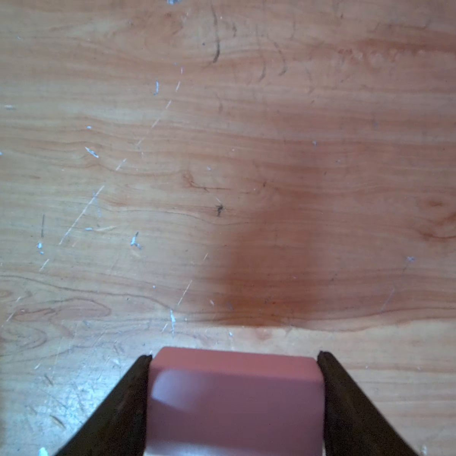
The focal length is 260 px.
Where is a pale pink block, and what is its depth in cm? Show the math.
Pixel: (229, 402)
Opposite edges: (147, 400), (324, 404)
Apparent size = sqrt((324 - 147)^2 + (404 - 400)^2) = 177 px
Real size ≈ 5.1 cm
Distance = focal length * real size / apparent size = 260 * 5.1 / 177 = 7.5 cm
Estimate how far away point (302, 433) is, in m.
0.071
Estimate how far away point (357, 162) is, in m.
0.130
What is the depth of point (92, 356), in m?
0.137
